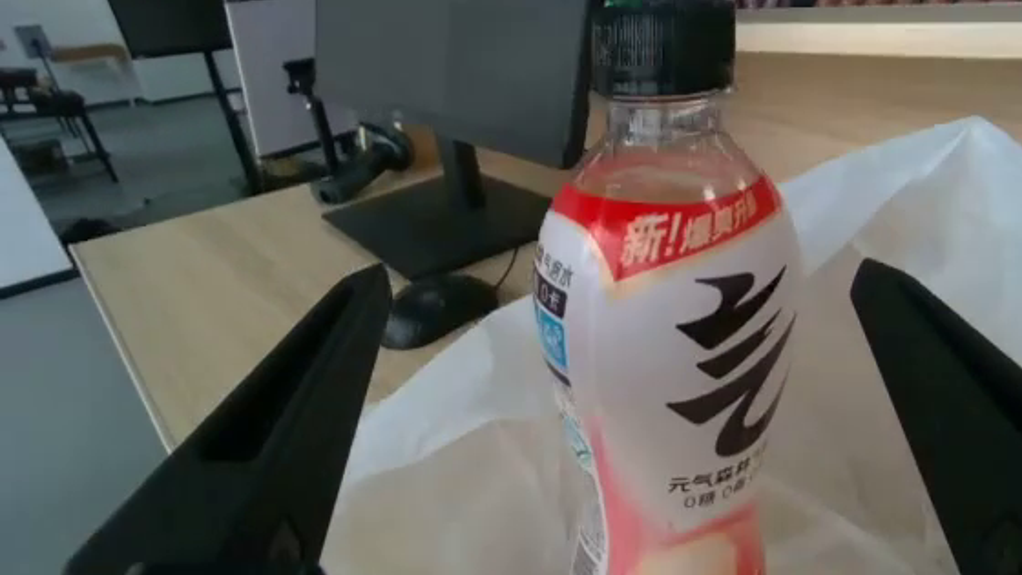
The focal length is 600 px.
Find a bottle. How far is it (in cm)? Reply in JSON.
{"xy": [667, 250], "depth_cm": 11.3}
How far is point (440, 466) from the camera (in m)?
0.206
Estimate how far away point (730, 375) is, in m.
0.125
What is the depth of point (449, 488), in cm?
21.0
